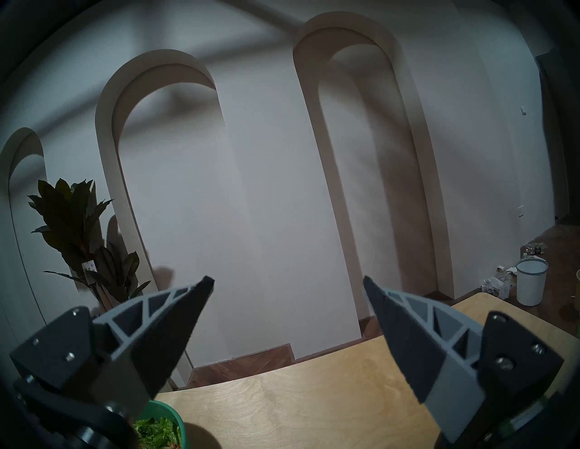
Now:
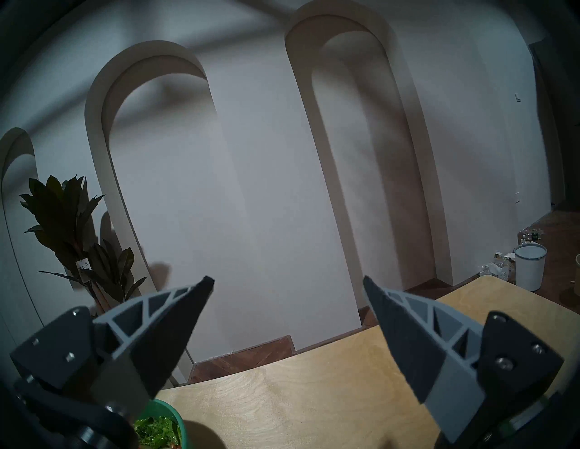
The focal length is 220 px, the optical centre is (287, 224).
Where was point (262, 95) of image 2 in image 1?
[269, 107]
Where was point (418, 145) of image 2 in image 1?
[422, 157]
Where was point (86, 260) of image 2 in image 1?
[92, 262]
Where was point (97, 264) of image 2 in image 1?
[103, 266]
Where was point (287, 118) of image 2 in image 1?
[292, 130]
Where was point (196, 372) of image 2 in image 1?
[195, 376]
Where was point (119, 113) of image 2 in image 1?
[129, 119]
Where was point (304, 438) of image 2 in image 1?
[296, 443]
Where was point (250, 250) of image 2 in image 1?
[252, 257]
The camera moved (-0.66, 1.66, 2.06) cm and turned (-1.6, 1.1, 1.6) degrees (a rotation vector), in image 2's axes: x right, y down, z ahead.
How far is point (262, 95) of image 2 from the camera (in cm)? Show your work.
In image 1: (269, 107)
Lens distortion: too large to triangulate
Depth ≈ 121.7 cm
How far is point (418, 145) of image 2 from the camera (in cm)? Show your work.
In image 1: (422, 157)
Lens distortion: too large to triangulate
Depth ≈ 150.6 cm
